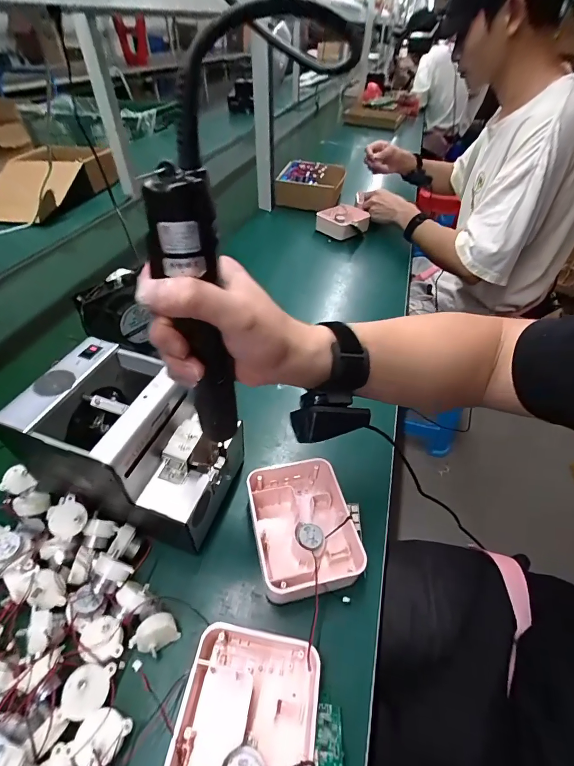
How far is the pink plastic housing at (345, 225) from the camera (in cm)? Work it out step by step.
Endpoints: (317, 231), (368, 213)
Real size ≈ 14.4 cm
Size in the image = √((368 - 317)² + (231 - 213)²) = 54 px
Focal length ≈ 350 px
Distance from the camera = focal length · real size / size in the image = 350 · 14.4 / 54 = 93.3 cm
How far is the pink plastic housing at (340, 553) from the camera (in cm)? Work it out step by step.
Endpoints: (292, 462), (321, 593)
Real size ≈ 14.6 cm
Size in the image = √((321 - 292)² + (593 - 462)²) = 134 px
Distance from the camera = focal length · real size / size in the image = 350 · 14.6 / 134 = 38.1 cm
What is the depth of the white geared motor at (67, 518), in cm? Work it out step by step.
Endpoints: (50, 534), (83, 505)
Real size ≈ 4.3 cm
Size in the image = √((83 - 50)² + (534 - 505)²) = 44 px
Distance from the camera = focal length · real size / size in the image = 350 · 4.3 / 44 = 34.2 cm
